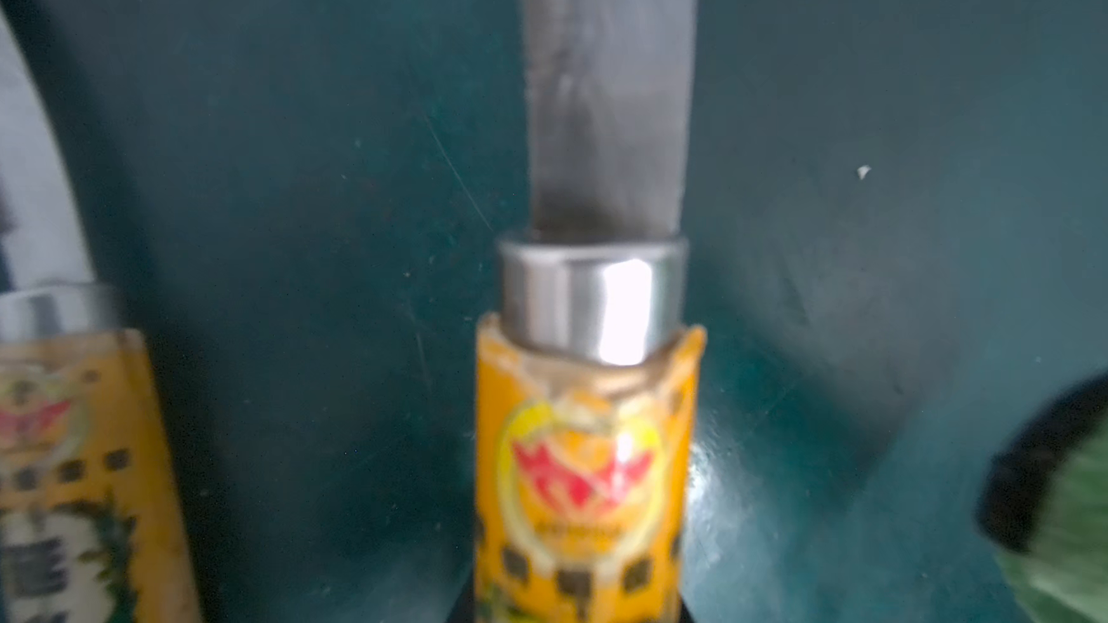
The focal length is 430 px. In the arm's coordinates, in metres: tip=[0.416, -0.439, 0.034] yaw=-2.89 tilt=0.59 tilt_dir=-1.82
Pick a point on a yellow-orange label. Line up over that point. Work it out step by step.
Yellow-orange label: at (98, 574)
Where the gripper would land: (548, 511)
Error right in the image ~ -0.082 m
Error up in the image ~ 0.008 m (measured in the arm's xy plane; from this camera angle, the point appears below the landing spot)
Image right, in the arm's axes = (cos(yaw), sin(yaw)) = (cos(-2.89), sin(-2.89)) = (-0.969, -0.249)
Image up, in the arm's axes = (-sin(yaw), cos(yaw)) = (0.249, -0.969)
Move = error right * image right + error up * image up = -0.082 * (-0.969, -0.249) + 0.008 * (0.249, -0.969) = (0.081, 0.013) m
New position = tip + move = (0.416, -0.439) + (0.081, 0.013) = (0.497, -0.426) m
Distance to move = sqrt(0.081**2 + 0.013**2) = 0.082 m
Lined up already (within 0.02 m)? 0.082 >= 0.02, so no
